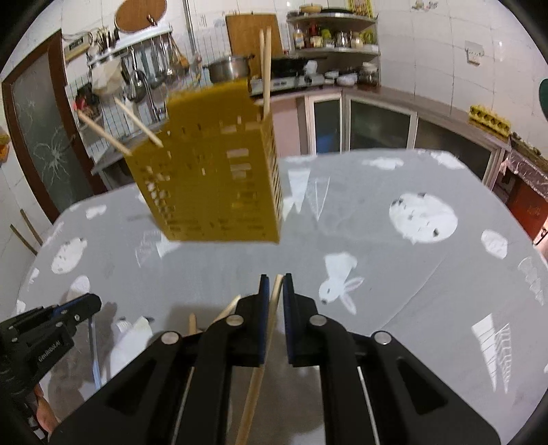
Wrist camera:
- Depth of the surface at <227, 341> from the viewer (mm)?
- It's about 64 millimetres away.
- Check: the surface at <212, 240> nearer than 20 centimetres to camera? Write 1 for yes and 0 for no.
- 0
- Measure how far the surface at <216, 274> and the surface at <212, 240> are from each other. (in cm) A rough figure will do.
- Looks like 5 centimetres.
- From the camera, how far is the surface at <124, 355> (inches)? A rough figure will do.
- I'd estimate 5 inches.
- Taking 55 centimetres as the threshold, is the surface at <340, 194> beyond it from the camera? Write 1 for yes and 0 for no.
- 0
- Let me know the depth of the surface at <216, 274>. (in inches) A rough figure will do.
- Somewhere near 8 inches.
